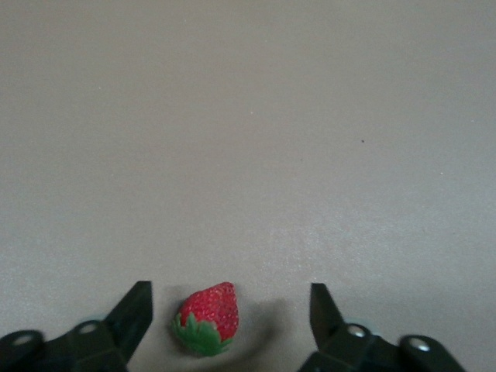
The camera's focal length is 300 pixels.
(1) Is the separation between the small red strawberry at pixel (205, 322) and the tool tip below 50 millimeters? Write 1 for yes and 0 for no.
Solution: 1
